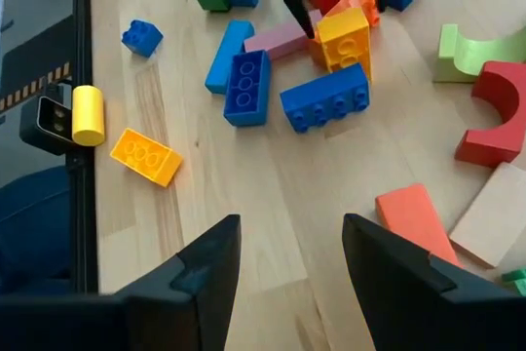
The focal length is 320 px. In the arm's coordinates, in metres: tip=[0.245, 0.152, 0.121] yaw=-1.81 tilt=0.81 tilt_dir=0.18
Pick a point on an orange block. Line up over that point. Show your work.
Orange block: at (405, 209)
Where the gripper would land: (356, 263)
Gap right in the image ≈ 0.036 m
Gap up in the image ≈ 0.028 m
Image right, in the arm's axes = (cos(yaw), sin(yaw)) = (cos(-1.81), sin(-1.81)) = (-0.237, -0.972)
Image up, in the arm's axes = (-sin(yaw), cos(yaw)) = (0.972, -0.237)
Move = gap right * image right + gap up * image up = 0.036 * (-0.237, -0.972) + 0.028 * (0.972, -0.237) = (0.019, -0.042) m
Goal = tip + move = (0.245, 0.152) + (0.019, -0.042) = (0.264, 0.110) m
Distance to move = sqrt(0.019^2 + (-0.042)^2) = 0.046 m
Lined up before moving (within 0.02 m)? 0.046 >= 0.02, so no
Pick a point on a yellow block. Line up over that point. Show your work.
Yellow block: at (89, 132)
Where the gripper would land: (356, 263)
Gap right in the image ≈ -0.249 m
Gap up in the image ≈ 0.134 m
Image right, in the arm's axes = (cos(yaw), sin(yaw)) = (cos(-1.81), sin(-1.81)) = (-0.237, -0.972)
Image up, in the arm's axes = (-sin(yaw), cos(yaw)) = (0.972, -0.237)
Move = gap right * image right + gap up * image up = -0.249 * (-0.237, -0.972) + 0.134 * (0.972, -0.237) = (0.189, 0.210) m
Goal = tip + move = (0.245, 0.152) + (0.189, 0.210) = (0.434, 0.362) m
Distance to move = sqrt(0.189^2 + 0.210^2) = 0.283 m
Lined up before moving (within 0.02 m)? 0.283 >= 0.02, so no
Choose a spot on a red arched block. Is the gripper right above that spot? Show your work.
Red arched block: at (505, 87)
Where the gripper would land: (356, 263)
Gap right in the image ≈ 0.107 m
Gap up in the image ≈ 0.106 m
Image right, in the arm's axes = (cos(yaw), sin(yaw)) = (cos(-1.81), sin(-1.81)) = (-0.237, -0.972)
Image up, in the arm's axes = (-sin(yaw), cos(yaw)) = (0.972, -0.237)
Move = gap right * image right + gap up * image up = 0.107 * (-0.237, -0.972) + 0.106 * (0.972, -0.237) = (0.078, -0.129) m
Goal = tip + move = (0.245, 0.152) + (0.078, -0.129) = (0.323, 0.023) m
Distance to move = sqrt(0.078^2 + (-0.129)^2) = 0.151 m
Lined up (within 0.02 m)? 0.151 >= 0.02, so no
